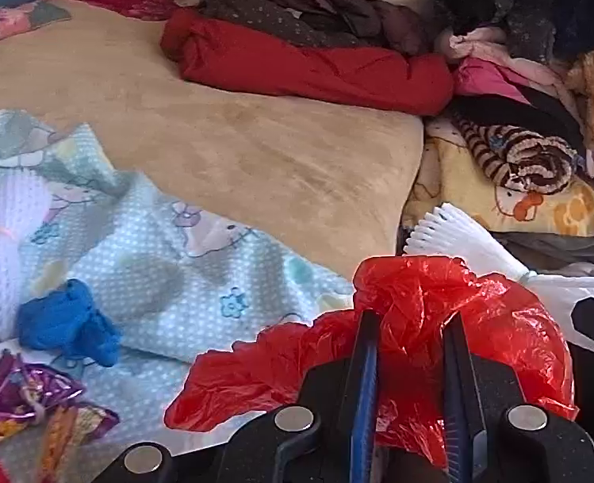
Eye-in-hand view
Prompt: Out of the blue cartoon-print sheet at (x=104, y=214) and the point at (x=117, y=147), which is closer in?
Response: The blue cartoon-print sheet at (x=104, y=214)

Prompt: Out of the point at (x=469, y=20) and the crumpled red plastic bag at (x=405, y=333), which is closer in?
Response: The crumpled red plastic bag at (x=405, y=333)

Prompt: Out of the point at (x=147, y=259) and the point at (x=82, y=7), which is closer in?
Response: The point at (x=147, y=259)

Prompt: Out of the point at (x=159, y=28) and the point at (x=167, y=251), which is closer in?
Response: The point at (x=167, y=251)

